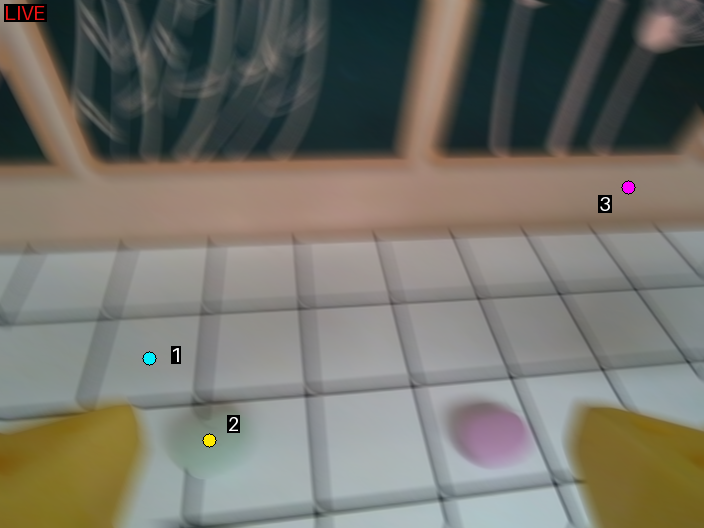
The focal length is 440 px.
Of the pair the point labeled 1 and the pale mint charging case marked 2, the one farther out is the point labeled 1.
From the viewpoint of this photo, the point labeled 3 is 56.2 cm away.
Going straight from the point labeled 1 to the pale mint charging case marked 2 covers 11.9 cm.
